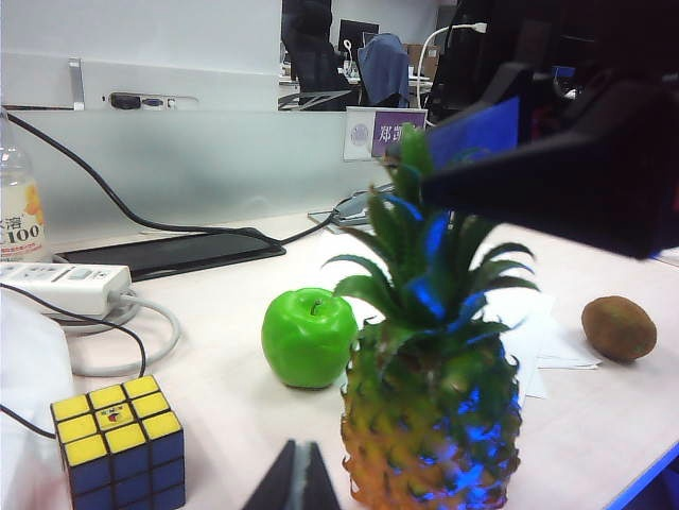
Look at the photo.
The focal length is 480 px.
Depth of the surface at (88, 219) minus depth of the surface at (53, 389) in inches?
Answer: ~11.6 in
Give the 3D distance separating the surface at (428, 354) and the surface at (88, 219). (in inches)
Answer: ~22.3 in
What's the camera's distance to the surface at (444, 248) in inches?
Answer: ~8.3 in
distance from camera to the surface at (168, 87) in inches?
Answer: ~30.2 in
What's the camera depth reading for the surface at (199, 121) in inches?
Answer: ~26.5 in
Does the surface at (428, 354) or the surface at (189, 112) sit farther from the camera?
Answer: the surface at (189, 112)
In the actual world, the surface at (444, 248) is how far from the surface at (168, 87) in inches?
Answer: ~27.5 in
